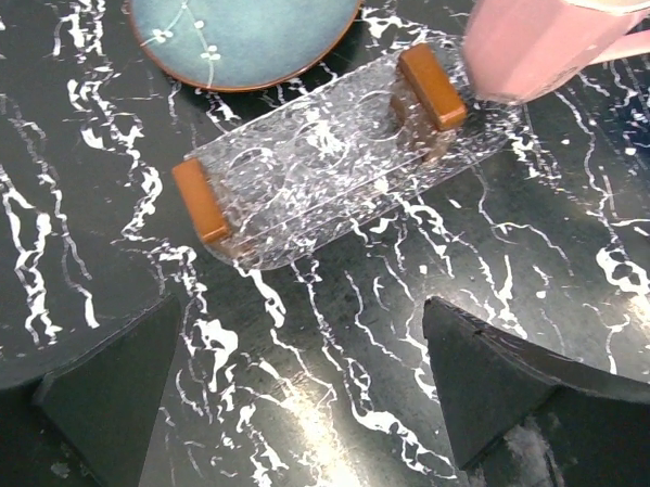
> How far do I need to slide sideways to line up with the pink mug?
Right 0.125 m
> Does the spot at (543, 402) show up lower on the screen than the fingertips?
Yes
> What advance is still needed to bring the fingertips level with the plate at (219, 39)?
0.308 m
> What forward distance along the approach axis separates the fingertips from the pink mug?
0.157 m
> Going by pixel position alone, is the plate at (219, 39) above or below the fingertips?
Above
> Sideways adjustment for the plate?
Left 0.076 m
